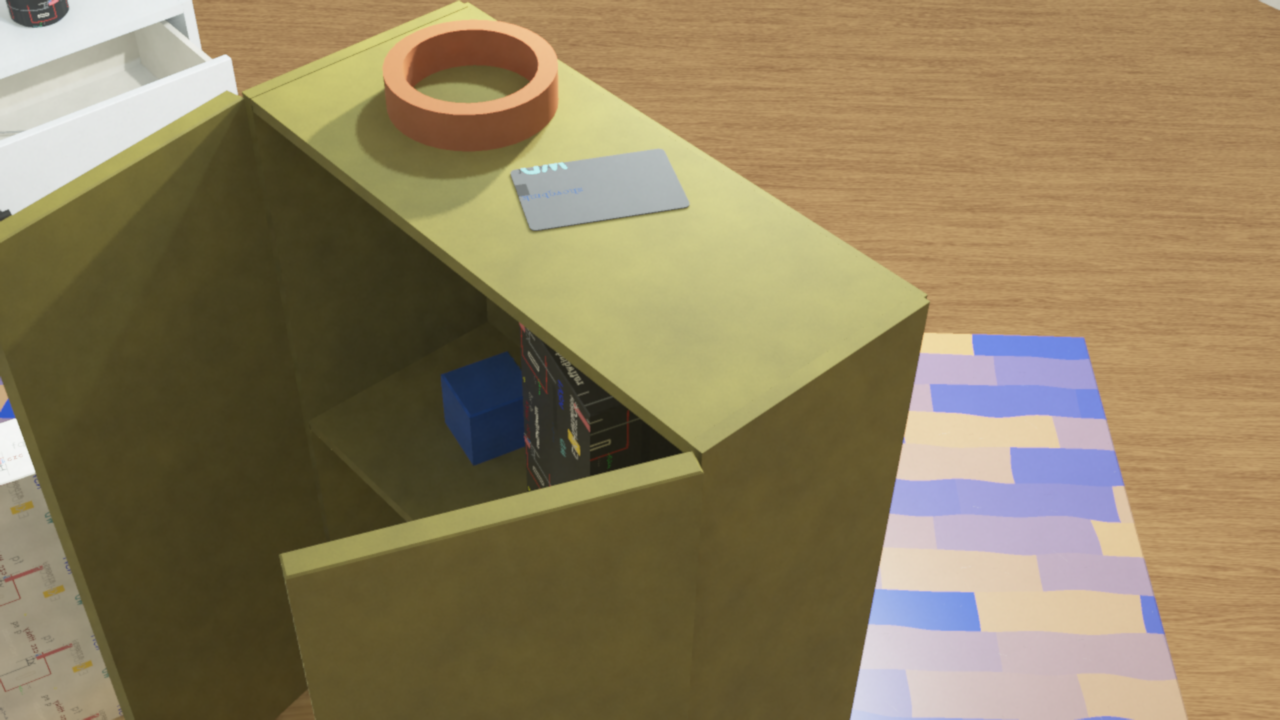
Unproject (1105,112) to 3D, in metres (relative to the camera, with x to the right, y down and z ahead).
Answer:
(0.990, -0.526, 3.315)

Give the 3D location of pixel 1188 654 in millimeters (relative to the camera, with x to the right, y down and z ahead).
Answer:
(803, 431, 2283)

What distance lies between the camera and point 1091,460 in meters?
1.422

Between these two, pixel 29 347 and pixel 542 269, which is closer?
pixel 542 269

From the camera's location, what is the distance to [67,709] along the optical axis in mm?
1168

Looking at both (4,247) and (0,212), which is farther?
(0,212)

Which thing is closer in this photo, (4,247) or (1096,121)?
(4,247)

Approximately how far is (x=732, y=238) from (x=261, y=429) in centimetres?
39.2

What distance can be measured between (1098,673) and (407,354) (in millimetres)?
609

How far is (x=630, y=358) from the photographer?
733 millimetres

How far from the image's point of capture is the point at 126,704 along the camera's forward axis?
3.425ft

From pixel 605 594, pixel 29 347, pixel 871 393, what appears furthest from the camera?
pixel 29 347

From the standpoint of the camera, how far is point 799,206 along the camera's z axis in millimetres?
3056

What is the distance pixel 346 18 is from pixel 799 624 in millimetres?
2928

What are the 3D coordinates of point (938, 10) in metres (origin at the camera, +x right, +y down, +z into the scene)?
(0.692, -0.810, 3.612)

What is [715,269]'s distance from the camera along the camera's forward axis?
2.566ft

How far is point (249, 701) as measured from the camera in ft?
3.802

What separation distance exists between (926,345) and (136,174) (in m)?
0.888

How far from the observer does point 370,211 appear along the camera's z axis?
99.9 centimetres

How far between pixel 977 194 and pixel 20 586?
92.64 inches

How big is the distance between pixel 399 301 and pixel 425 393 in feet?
0.225

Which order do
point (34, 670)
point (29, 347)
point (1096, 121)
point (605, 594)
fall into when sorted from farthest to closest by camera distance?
point (1096, 121) > point (34, 670) > point (29, 347) > point (605, 594)

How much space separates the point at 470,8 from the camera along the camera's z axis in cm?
96.3
